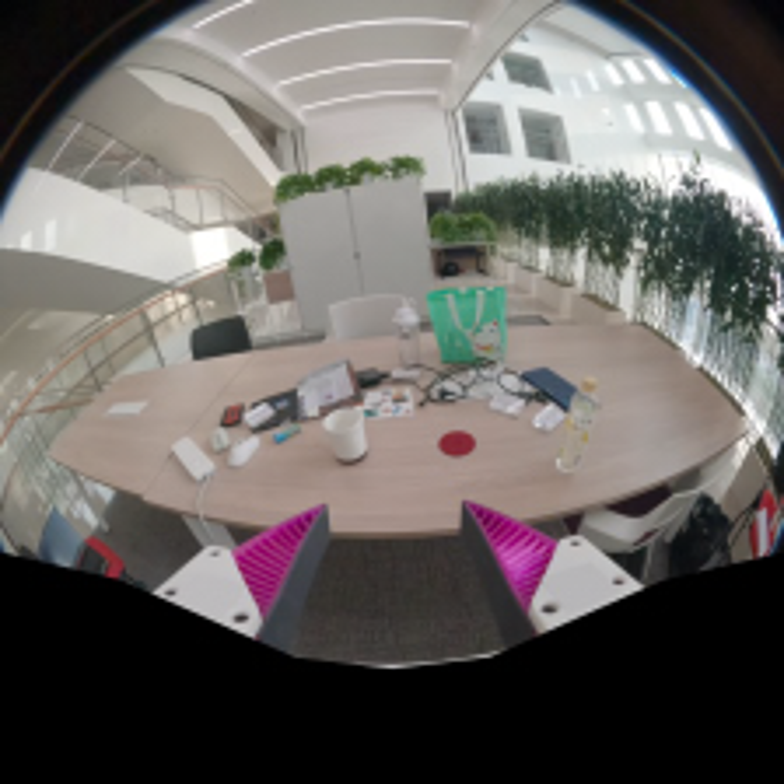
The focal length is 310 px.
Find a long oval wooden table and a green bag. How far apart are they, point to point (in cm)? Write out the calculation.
Long oval wooden table: pixel (421, 474), depth ≈ 66.0 cm
Green bag: pixel (467, 327), depth ≈ 99.2 cm
Offset in the image plane ≈ 43.9 cm
Depth offset = 99.2 - 66.0 = 33.2 cm
Total distance = √(offset in the image plane² + depth offset²) = √(43.9² + 33.2²) = 55.0 cm
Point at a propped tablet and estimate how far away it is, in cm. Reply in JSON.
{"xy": [327, 390], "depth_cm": 98.8}
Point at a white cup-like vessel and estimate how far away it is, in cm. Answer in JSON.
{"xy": [348, 432], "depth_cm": 66.2}
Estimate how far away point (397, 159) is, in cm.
266.6
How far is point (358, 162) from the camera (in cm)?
265.6
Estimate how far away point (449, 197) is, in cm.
664.6
